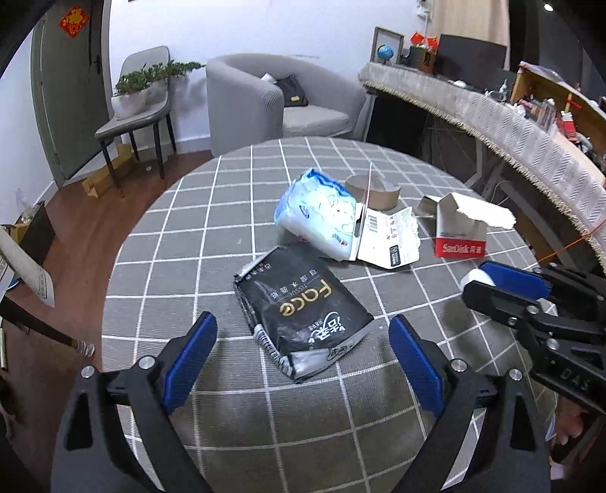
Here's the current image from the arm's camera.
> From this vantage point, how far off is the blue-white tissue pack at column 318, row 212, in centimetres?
around 16.7 centimetres
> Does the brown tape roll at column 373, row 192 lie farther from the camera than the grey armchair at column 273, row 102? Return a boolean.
false
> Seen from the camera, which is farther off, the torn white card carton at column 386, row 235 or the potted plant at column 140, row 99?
the potted plant
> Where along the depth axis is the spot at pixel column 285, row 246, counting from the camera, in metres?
around 0.152 metres
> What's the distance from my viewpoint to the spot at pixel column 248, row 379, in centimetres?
around 11.1 centimetres
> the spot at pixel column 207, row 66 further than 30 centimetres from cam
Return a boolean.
true
